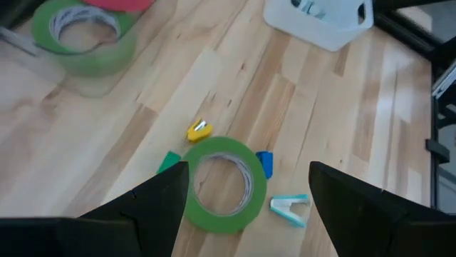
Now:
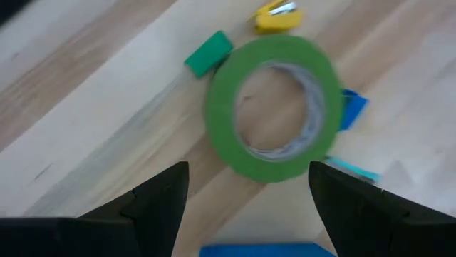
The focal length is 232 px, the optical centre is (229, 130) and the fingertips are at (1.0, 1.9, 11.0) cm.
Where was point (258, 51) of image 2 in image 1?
[196, 153]
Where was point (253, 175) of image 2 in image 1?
[228, 230]
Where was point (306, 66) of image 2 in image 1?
[228, 149]
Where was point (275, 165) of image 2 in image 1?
[238, 215]
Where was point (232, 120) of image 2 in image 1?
[196, 199]
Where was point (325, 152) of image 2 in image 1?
[265, 195]
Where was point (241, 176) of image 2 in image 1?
[221, 236]
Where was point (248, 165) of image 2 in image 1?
[222, 224]
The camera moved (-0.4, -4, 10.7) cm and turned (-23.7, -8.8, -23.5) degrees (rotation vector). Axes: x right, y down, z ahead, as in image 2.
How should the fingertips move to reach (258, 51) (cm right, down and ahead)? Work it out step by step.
In image 1: (196, 153)
Lens distortion: small
Corrected for the turn = (196, 153) rotated by (23.7, 8.8, 23.5) degrees = (244, 49)
Parallax in x = 244 - 258 = -14 px
Pixels from centre = 244 - 229 = 15 px
Depth = (focal length × move right - pixels from centre × move ahead) / parallax = (232 × (-0.4) - 15 × 10.7) / (-14) = (-92.8 - 160.5) / (-14) = -253.3 / (-14) = 18.1 cm
Right of the camera = (x - centre x) × depth / focal length = (258 - 229) × 18.1 / 232 = 2.3 cm
Down from the camera = (y - centre y) × depth / focal length = (51 - 130) × 18.1 / 232 = -6.2 cm
Offset = (right, down, depth) - fingertips = (2.3, -6.2, 18.1) - (1.0, 1.9, 11.0) = (1.3, -8.1, 7.1) cm
Between the fingers? no
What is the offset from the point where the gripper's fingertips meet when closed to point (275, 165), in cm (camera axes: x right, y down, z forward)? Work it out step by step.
In image 1: (238, 215)
Lens distortion: small
Corrected for the turn = (238, 215) rotated by (23.7, 8.8, 23.5) degrees = (258, 122)
Parallax in y = 122 - 165 = -43 px
Pixels from centre = 122 - 130 = -8 px
Depth = (focal length × move down - pixels from centre × move ahead) / parallax = (232 × (-4) - (-8) × 10.7) / (-43) = (-928 - (-85.6)) / (-43) = -842.4 / (-43) = 19.6 cm
Right of the camera = (x - centre x) × depth / focal length = (275 - 229) × 19.6 / 232 = 3.9 cm
Down from the camera = (y - centre y) × depth / focal length = (165 - 130) × 19.6 / 232 = 3.0 cm
Offset = (right, down, depth) - fingertips = (3.9, 3.0, 19.6) - (1.0, 1.9, 11.0) = (2.9, 1.1, 8.6) cm
Between the fingers? no
